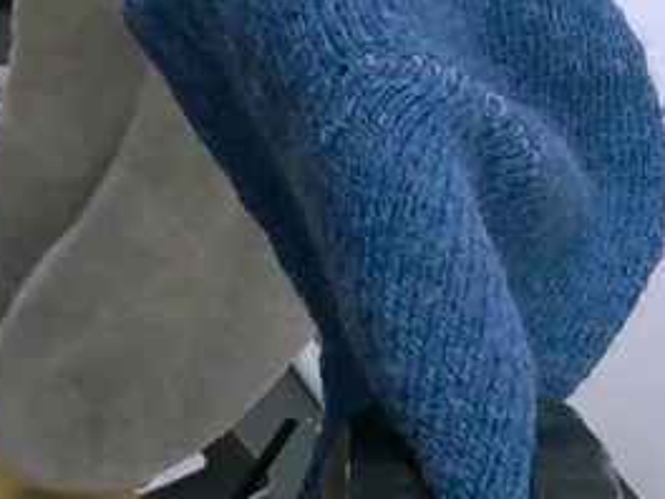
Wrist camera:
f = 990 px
The estimated depth of the spot at pixel (142,253) from the camera is 24 centimeters.
The depth at the spot at pixel (79,134) is 23 centimeters.
The z-distance from the camera to the spot at pixel (618,207) is 12 centimeters.
The segment joining the spot at pixel (182,3) and the spot at pixel (89,109) has a length of 13 centimeters.
From where the picture was taken, the spot at pixel (182,3) is about 10 centimeters away.
Between the spot at pixel (89,109) and the spot at pixel (401,36), the one that lies farther from the camera is the spot at pixel (89,109).
In the real scene, the spot at pixel (142,253) and the spot at pixel (401,36) are separated by 15 centimeters, point to point.
From the viewpoint of this photo, the spot at pixel (500,414) is 7 centimeters away.
